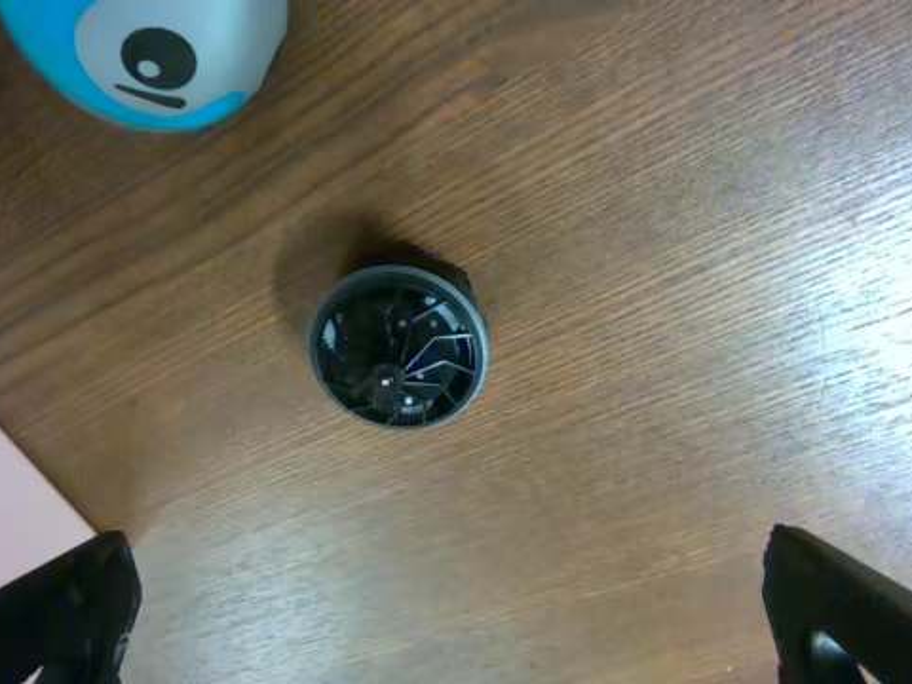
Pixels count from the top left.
1. If a horizontal line swept up the image from its bottom edge, which would it touch first, the black round disc toy located at (398, 341) or the blue toy located at (158, 63)?
The black round disc toy
2. An arm moving in from the image's right side grabs the first object it reaches horizontally. Which is it, the black round disc toy located at (398, 341) or the blue toy located at (158, 63)?
The black round disc toy
3. To move the view from the blue toy located at (158, 63) over to the black round disc toy located at (398, 341), should the frame pan right or left?
Right
